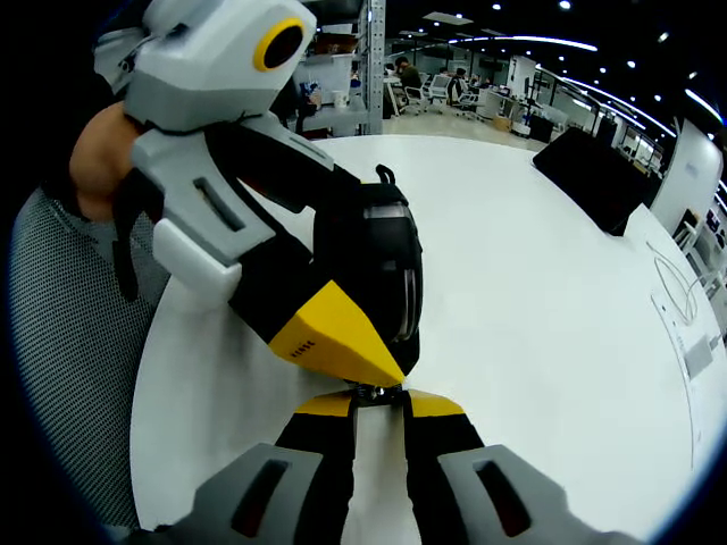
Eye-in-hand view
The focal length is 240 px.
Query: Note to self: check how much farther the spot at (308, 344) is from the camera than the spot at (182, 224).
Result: Depth difference is 0.8 inches.
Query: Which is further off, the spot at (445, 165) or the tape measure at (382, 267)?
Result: The spot at (445, 165) is more distant.
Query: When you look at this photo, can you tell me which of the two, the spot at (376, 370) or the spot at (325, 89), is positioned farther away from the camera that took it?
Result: I think the spot at (325, 89).
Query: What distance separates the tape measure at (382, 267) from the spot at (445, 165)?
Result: Best guess: 12.0 inches.
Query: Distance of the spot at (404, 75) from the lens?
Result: Close to 121.7 inches.
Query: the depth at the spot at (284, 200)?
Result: 5.3 inches, roughly.
